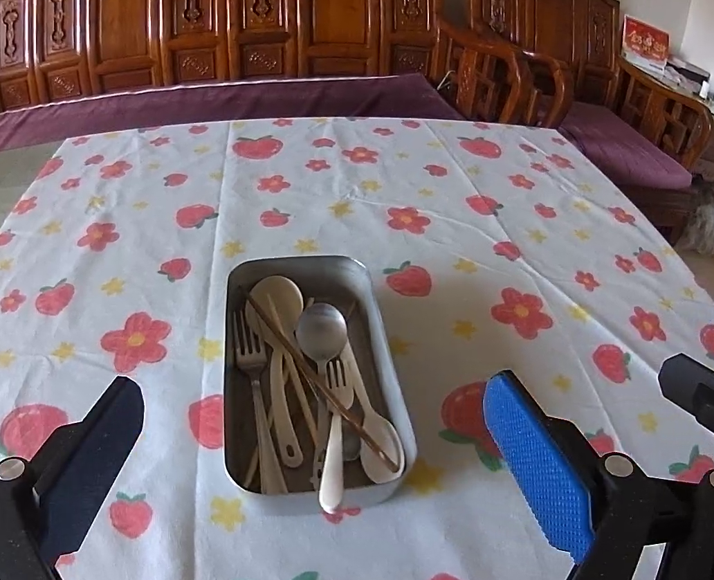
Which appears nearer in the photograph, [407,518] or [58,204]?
[407,518]

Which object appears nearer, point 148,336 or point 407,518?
point 407,518

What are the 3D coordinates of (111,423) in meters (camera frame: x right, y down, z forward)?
(-0.059, 0.034, 0.088)

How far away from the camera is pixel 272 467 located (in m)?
0.286

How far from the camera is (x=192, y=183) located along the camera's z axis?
1.767ft

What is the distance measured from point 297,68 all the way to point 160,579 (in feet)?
4.391

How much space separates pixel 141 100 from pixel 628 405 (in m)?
1.302

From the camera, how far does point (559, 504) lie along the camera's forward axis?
7.5cm

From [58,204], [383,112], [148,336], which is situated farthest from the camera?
[383,112]

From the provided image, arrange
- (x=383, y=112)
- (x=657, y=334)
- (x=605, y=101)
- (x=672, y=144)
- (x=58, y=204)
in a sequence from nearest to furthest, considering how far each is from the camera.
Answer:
1. (x=657, y=334)
2. (x=58, y=204)
3. (x=383, y=112)
4. (x=672, y=144)
5. (x=605, y=101)

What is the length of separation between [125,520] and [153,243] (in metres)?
0.313

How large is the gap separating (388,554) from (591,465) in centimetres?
23.1

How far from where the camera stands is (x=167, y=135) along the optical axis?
2.115 ft

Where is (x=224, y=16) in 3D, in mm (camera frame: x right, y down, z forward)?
(-393, -839, 1068)

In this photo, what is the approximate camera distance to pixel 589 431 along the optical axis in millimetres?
328

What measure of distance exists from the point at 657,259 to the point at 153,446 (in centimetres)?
67.0

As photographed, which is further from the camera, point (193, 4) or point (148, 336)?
point (193, 4)

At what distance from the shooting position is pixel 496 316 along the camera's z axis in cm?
41.9

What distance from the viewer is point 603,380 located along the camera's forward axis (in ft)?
1.211

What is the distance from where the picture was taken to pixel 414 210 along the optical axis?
1.762ft

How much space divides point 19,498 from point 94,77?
148.3 cm

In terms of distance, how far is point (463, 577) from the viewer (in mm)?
241

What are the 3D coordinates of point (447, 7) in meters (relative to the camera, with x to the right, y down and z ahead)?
(0.335, -0.953, 1.201)
